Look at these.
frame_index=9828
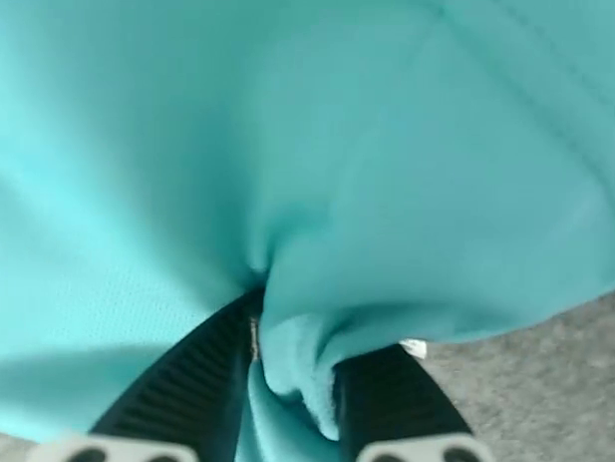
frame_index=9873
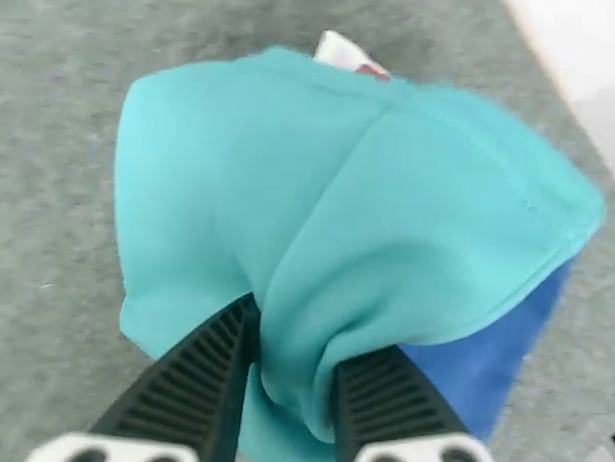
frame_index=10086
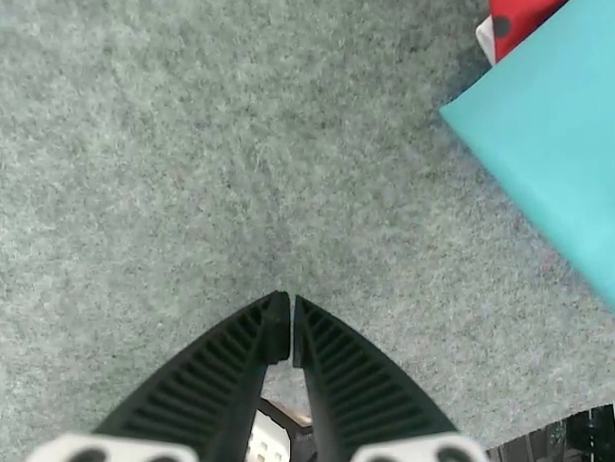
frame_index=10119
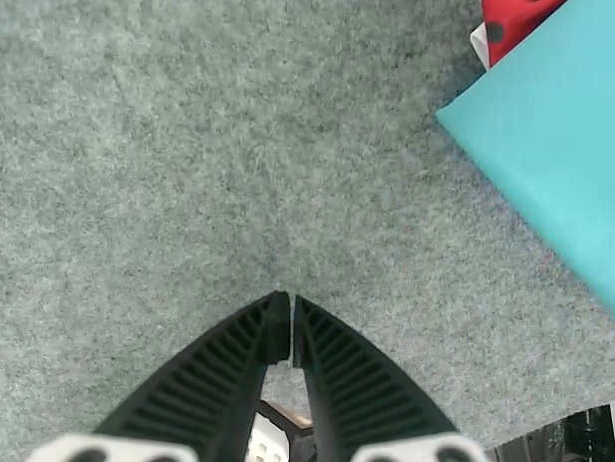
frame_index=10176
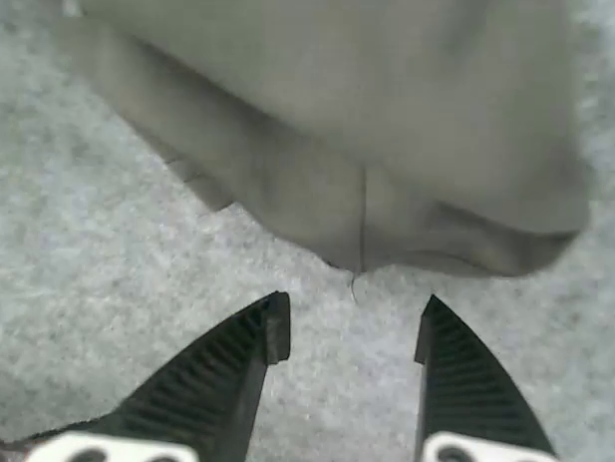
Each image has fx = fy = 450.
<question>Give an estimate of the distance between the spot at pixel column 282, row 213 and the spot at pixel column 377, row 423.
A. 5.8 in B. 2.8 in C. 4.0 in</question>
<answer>C.</answer>
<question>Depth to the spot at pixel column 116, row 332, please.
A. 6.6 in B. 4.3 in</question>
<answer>A.</answer>
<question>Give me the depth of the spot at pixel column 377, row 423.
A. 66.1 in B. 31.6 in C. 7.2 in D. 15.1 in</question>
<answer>C.</answer>
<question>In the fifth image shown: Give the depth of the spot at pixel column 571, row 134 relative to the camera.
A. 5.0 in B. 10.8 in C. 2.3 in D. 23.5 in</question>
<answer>A.</answer>
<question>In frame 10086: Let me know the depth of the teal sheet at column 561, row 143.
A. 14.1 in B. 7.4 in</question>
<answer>B.</answer>
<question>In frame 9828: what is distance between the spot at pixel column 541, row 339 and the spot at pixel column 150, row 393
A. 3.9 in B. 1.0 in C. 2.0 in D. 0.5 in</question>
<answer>A.</answer>
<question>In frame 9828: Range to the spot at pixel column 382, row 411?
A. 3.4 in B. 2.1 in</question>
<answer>A.</answer>
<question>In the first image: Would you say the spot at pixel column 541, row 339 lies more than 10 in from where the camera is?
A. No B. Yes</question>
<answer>A.</answer>
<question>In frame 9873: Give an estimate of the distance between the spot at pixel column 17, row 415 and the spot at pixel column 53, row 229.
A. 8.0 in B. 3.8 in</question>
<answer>B.</answer>
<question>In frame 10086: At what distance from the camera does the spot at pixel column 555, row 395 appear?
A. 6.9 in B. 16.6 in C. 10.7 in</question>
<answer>C.</answer>
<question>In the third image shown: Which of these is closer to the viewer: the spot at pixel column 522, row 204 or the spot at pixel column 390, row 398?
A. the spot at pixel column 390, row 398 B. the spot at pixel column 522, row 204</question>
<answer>A.</answer>
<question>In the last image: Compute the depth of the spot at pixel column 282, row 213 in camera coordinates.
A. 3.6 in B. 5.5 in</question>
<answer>B.</answer>
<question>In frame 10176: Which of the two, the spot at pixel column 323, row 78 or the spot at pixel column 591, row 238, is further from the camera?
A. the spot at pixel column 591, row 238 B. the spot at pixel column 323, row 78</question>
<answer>A.</answer>
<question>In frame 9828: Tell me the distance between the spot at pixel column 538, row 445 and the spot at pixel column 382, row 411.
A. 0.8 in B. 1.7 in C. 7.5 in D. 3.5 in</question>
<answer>D.</answer>
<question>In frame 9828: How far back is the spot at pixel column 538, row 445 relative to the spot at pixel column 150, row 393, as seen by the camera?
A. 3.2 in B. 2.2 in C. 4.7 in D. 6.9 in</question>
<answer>B.</answer>
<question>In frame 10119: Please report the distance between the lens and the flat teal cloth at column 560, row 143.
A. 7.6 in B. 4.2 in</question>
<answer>A.</answer>
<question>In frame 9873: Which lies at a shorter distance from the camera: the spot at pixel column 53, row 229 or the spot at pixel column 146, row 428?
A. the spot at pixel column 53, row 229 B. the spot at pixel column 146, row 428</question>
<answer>B.</answer>
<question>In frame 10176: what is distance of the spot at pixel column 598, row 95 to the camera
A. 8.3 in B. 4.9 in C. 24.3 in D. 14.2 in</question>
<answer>B.</answer>
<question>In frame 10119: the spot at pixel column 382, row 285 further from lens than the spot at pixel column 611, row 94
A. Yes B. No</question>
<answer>A.</answer>
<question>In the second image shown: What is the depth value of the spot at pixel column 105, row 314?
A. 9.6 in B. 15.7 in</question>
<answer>A.</answer>
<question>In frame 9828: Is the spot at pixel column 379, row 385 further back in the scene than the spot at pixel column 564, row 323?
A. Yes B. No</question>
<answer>B.</answer>
